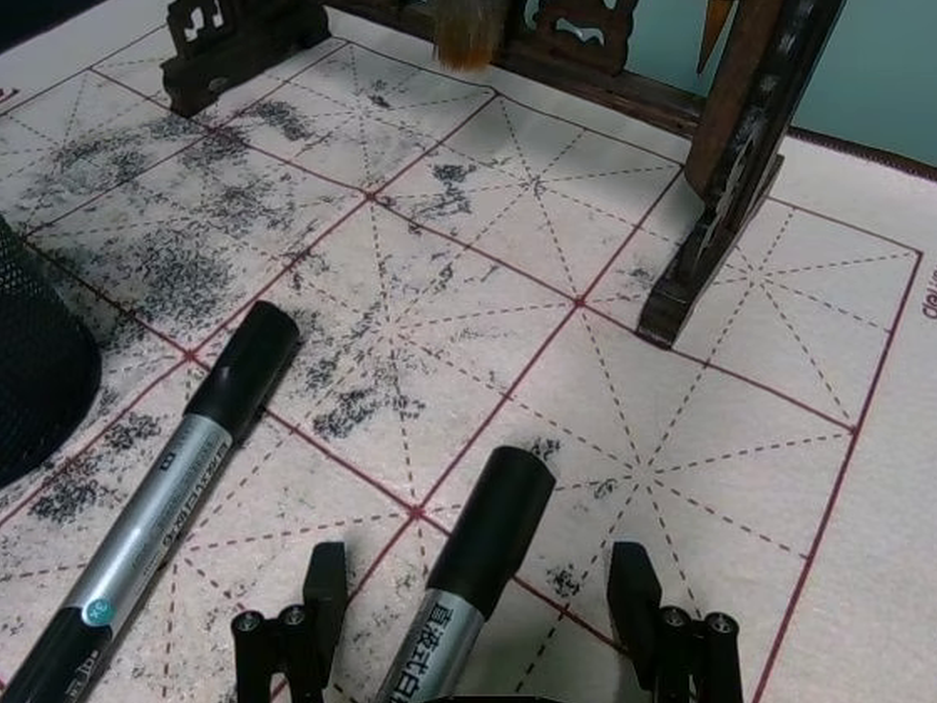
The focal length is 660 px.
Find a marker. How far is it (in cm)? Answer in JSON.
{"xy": [67, 656], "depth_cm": 16.1}
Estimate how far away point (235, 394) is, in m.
0.206
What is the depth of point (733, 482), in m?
0.201
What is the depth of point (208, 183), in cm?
29.1
